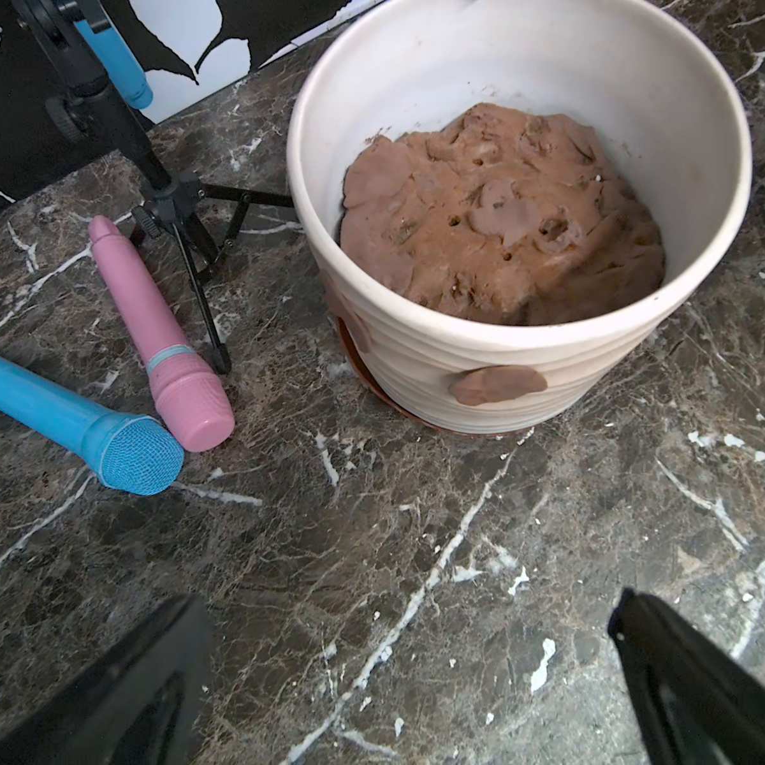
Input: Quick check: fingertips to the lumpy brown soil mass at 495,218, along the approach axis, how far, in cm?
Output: Something like 18.8 cm.
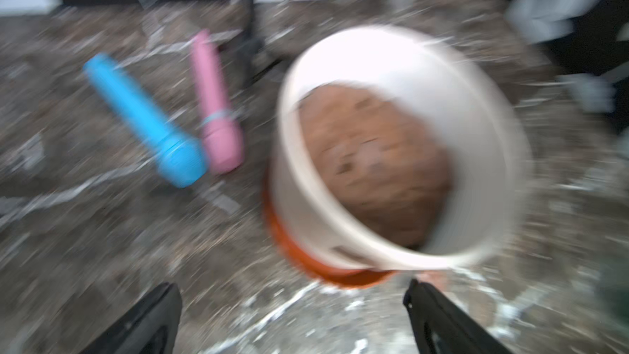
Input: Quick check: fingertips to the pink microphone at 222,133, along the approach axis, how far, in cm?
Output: Something like 23.0 cm.
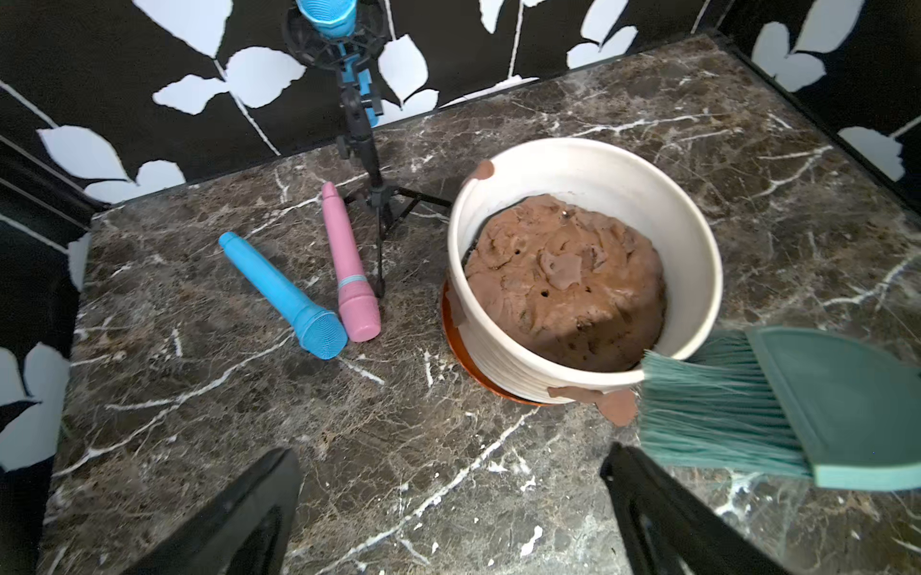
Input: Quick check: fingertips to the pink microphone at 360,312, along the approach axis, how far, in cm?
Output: Something like 25.0 cm.
